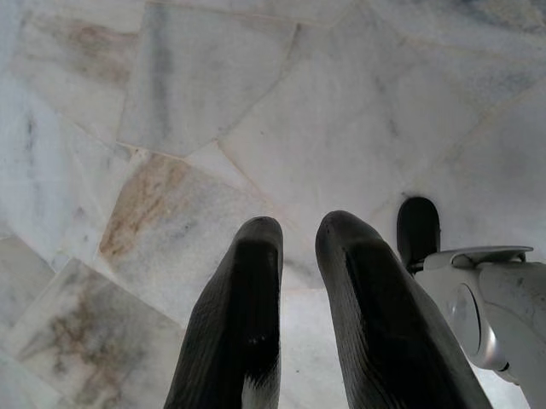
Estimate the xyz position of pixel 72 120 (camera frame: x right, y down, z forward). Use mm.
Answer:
(-492, -201, 841)

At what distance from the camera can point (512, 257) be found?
0.31m

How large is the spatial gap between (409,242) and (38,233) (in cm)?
87.5

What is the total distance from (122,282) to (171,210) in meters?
0.22

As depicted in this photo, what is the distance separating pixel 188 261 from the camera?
2.496ft

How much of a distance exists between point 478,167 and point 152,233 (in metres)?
0.68

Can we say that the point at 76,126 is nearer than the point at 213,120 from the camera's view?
No

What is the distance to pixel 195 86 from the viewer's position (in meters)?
0.75

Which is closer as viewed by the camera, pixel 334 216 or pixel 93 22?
pixel 334 216

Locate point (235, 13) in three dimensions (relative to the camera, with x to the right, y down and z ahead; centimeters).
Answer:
(-8.1, -39.9, 72.3)

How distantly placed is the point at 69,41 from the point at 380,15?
2.410 ft

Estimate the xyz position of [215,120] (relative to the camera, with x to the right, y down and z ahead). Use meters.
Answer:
(-0.125, -0.175, 0.736)

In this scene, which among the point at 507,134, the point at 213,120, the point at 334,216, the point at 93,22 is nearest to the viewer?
the point at 334,216

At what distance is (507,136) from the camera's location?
0.61m

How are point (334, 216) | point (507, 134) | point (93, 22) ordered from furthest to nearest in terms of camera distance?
point (93, 22), point (507, 134), point (334, 216)

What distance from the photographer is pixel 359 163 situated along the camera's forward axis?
2.186 ft

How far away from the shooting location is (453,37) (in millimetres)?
629

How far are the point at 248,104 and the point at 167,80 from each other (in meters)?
0.20

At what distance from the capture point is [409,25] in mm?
645

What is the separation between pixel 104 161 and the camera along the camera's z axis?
813 mm

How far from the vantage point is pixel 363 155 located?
664 mm

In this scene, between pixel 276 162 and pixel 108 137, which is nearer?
pixel 276 162

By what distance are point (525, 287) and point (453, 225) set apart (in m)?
0.41
